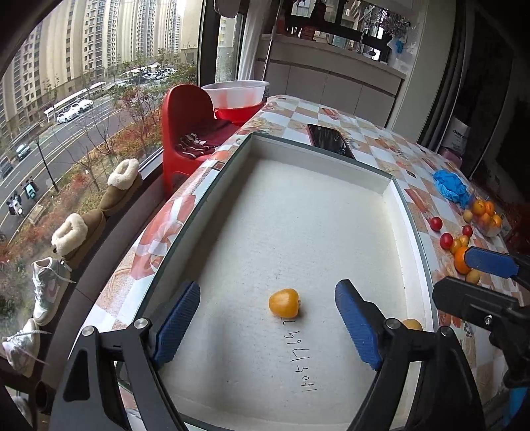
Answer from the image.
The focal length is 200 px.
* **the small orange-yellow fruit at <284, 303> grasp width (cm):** 2.0
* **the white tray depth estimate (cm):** 20.6
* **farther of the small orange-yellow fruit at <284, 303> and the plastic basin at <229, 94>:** plastic basin
